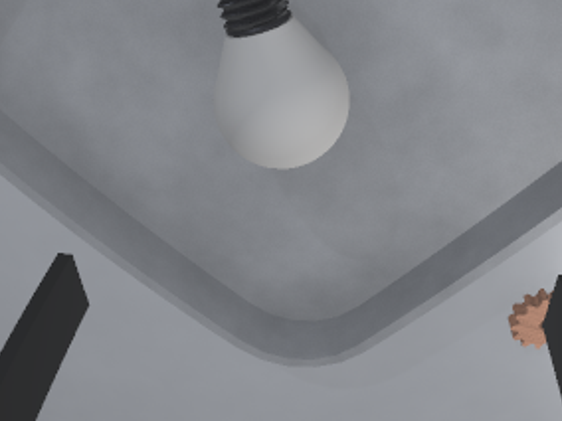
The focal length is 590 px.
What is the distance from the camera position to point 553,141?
249mm

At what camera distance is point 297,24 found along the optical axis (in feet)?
0.678

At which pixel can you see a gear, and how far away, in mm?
(531, 319), 306 mm

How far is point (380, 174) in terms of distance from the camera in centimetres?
27.1

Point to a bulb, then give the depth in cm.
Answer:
[272, 70], 20.0 cm

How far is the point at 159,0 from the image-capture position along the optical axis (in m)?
0.235

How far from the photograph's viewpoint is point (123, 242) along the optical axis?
0.948 feet

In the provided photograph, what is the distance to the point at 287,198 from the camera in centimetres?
28.5
